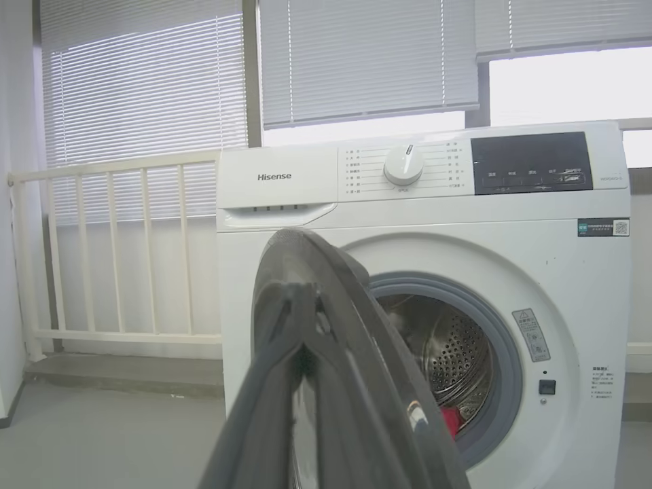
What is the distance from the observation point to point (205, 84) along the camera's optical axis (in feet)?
4.109

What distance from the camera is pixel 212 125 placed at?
4.152ft

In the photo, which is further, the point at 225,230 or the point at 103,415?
the point at 103,415

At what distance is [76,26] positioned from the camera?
1.295 m

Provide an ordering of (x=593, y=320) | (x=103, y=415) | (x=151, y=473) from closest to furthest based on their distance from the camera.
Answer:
(x=593, y=320)
(x=151, y=473)
(x=103, y=415)

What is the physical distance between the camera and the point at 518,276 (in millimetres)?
474

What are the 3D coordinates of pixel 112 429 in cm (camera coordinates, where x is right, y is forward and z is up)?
(-74.6, 109.6, -65.1)

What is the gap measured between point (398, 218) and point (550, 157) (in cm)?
21.5

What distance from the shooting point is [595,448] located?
46.4 centimetres

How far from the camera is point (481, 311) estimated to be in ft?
1.594

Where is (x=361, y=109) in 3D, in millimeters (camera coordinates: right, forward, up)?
(132, 1211, 497)

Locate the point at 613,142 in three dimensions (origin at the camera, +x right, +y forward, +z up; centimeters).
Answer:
(38.0, 44.3, 13.5)

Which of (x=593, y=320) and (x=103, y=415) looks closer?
(x=593, y=320)

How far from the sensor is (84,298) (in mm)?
1323

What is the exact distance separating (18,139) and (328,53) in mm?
1369

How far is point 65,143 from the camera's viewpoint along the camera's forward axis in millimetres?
1333

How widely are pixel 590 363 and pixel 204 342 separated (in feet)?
3.934

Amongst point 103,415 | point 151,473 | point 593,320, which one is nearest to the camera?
point 593,320

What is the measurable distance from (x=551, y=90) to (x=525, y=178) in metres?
0.950

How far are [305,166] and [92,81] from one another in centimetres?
138.2

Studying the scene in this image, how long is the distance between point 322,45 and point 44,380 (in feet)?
5.910

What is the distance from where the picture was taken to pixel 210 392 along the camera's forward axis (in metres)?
1.270
